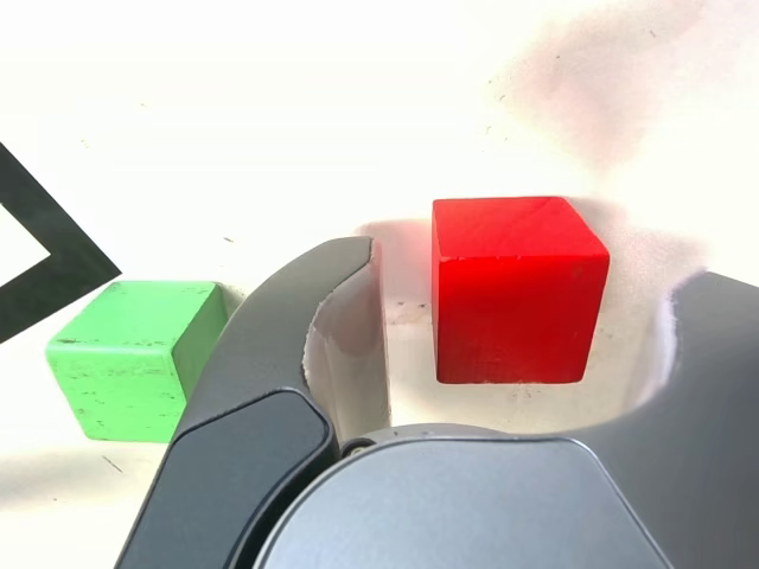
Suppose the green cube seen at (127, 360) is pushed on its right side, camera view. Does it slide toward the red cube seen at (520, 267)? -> no
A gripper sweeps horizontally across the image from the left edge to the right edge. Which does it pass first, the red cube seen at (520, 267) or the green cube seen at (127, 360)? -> the green cube
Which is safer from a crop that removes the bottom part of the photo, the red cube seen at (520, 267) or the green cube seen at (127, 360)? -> the red cube
